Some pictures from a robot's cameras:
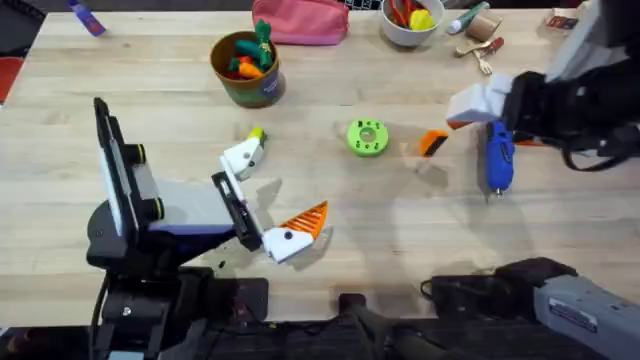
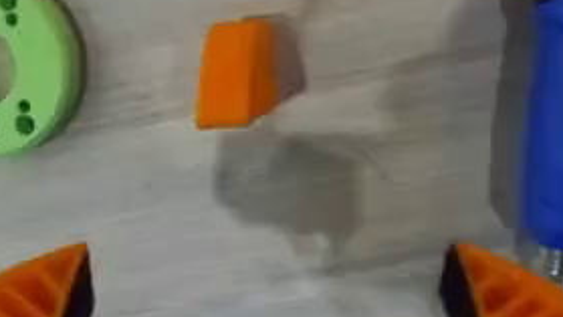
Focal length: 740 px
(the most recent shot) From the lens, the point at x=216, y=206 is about 368 millimeters away.
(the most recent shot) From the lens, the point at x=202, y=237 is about 371 millimeters away.
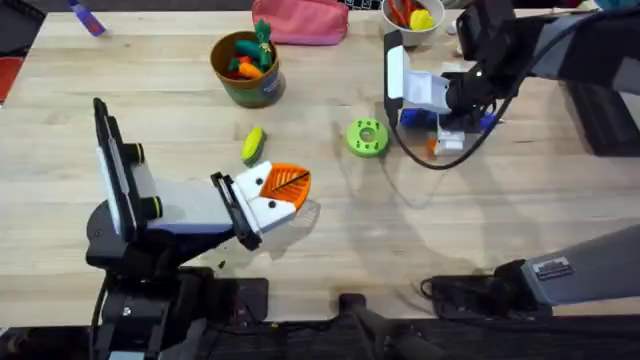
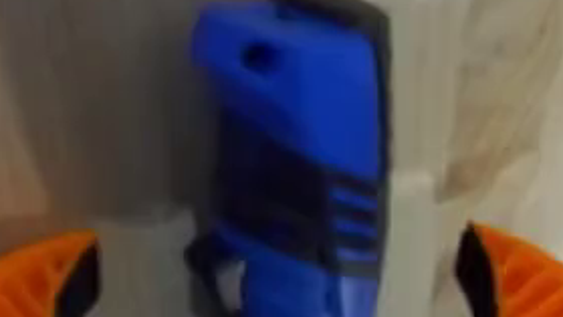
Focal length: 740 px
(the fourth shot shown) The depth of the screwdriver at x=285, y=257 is 194 millimeters.
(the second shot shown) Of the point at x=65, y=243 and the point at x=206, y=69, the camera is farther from the point at x=65, y=243.
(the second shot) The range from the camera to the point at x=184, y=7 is 355 millimeters.
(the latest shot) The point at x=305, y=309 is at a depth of 198 millimeters.
